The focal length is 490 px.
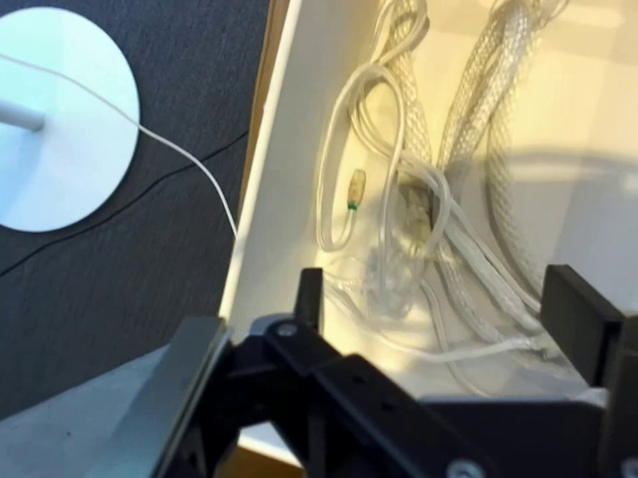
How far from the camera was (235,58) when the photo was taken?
1.16 metres

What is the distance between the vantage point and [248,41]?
3.785ft

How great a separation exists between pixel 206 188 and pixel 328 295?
820 millimetres

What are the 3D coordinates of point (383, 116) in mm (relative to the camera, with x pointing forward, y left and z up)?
(397, -53, 101)

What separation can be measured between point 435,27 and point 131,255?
1.00m

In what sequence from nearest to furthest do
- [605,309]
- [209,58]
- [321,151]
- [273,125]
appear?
[605,309] → [273,125] → [321,151] → [209,58]

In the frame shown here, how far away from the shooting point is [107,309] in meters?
1.22

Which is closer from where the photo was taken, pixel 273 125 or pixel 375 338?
pixel 273 125

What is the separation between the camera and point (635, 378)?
0.09 m

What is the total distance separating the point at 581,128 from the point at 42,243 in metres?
1.27

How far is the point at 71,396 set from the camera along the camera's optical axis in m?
0.68

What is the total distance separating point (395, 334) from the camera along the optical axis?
1.305ft

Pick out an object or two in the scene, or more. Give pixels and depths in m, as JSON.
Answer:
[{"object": "thin looped tube", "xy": [322, 180], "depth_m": 0.371}]

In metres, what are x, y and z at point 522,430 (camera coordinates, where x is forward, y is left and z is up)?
(0.085, -0.036, -0.034)

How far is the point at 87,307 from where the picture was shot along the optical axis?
4.042 ft

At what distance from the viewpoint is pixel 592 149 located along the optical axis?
0.35 meters

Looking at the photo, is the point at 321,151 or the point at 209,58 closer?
the point at 321,151

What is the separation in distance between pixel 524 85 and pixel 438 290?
172 mm
